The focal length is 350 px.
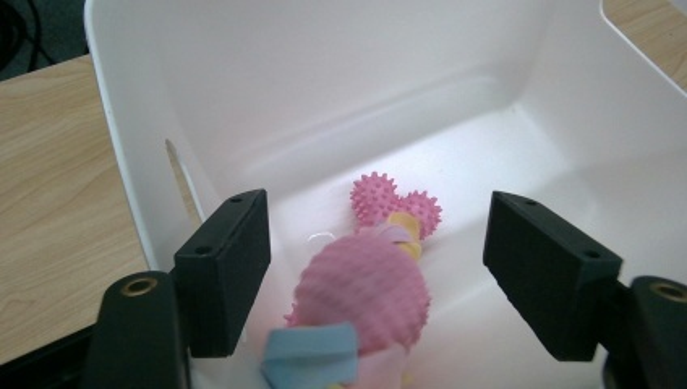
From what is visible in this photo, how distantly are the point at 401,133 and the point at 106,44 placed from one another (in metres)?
0.192

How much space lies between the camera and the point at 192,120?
18.2 centimetres

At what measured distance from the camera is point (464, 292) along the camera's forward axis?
0.726ft

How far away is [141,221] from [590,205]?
27.7cm

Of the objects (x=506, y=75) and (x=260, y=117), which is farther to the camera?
(x=506, y=75)

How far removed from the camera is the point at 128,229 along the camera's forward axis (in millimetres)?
230

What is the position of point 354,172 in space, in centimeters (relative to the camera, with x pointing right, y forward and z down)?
(0.7, 24.9, -1.6)

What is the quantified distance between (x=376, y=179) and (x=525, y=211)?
5.33 inches

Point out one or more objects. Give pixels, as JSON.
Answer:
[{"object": "pink ribbed soft toy", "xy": [362, 295]}]

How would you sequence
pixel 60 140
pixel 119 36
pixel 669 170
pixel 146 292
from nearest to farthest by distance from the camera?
pixel 146 292
pixel 119 36
pixel 669 170
pixel 60 140

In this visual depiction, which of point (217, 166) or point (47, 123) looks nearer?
point (217, 166)

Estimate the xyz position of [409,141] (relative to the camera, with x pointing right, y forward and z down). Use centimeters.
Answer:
(4.8, 26.1, -3.9)

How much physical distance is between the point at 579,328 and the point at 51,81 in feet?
1.186

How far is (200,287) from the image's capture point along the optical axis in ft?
0.218

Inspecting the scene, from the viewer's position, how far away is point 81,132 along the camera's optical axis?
0.257m

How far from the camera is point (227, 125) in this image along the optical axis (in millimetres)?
204

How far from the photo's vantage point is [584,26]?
219 millimetres

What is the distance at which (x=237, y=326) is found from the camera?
0.074 m
